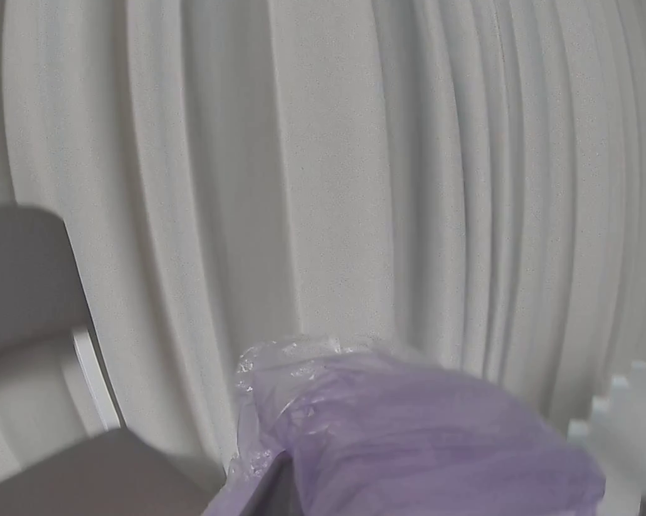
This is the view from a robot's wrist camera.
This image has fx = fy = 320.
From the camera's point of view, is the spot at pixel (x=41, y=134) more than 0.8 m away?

no

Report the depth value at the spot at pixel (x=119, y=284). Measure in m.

0.354

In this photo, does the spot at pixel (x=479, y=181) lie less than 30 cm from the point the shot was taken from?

no

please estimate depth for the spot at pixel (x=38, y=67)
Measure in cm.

29.6

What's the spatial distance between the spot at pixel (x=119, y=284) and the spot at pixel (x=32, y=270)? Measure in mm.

149

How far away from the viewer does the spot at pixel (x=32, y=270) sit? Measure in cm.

34.5

